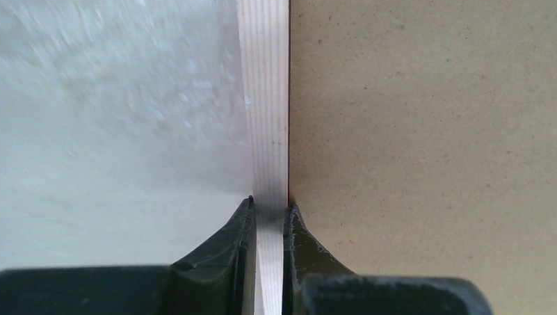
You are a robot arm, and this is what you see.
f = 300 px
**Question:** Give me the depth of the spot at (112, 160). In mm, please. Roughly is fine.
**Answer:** It's 145mm away.

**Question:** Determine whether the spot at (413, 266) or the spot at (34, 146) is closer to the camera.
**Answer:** the spot at (34, 146)

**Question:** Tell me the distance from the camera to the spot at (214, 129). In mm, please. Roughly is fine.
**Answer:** Roughly 132mm.

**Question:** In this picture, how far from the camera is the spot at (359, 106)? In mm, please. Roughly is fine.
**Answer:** Roughly 115mm from the viewpoint.

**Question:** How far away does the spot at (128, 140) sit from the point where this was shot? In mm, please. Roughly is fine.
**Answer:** I'd say 137mm.

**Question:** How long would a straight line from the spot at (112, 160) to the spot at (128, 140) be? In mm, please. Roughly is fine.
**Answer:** Close to 17mm.

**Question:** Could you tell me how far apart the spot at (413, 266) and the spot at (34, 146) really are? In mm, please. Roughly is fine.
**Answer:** 205mm

